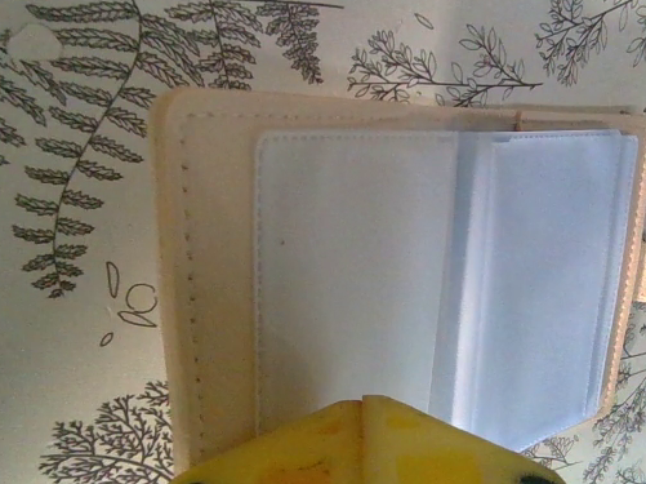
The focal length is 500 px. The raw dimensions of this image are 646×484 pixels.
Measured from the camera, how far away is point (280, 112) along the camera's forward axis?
9.7cm

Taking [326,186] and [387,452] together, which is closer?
[387,452]

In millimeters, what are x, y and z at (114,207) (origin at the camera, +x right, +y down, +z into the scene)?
(-38, -6, 94)

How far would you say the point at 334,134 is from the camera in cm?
10.0

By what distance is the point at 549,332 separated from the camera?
14.2cm

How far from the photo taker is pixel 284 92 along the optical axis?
0.103m

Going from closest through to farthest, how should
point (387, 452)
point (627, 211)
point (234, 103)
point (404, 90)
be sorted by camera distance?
1. point (387, 452)
2. point (234, 103)
3. point (404, 90)
4. point (627, 211)

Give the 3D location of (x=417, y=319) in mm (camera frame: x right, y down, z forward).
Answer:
(22, 18, 118)

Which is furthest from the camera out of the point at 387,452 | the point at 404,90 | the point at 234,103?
the point at 404,90

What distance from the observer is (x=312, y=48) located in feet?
0.340

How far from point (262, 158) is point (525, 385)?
10.3 centimetres

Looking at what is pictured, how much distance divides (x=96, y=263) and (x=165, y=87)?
3.5 centimetres

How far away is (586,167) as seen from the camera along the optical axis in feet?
0.439

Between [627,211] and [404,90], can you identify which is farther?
[627,211]

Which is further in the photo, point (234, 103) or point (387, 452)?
point (234, 103)

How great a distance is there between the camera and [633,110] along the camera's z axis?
15.3cm

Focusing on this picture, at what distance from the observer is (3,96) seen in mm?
83

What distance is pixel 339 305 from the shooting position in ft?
0.351

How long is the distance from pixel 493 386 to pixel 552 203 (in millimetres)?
53

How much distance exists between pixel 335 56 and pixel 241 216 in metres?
0.040

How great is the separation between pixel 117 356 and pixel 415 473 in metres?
0.062

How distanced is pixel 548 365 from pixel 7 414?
0.135 m

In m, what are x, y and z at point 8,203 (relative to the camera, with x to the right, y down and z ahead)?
(-0.052, -0.006, 0.087)
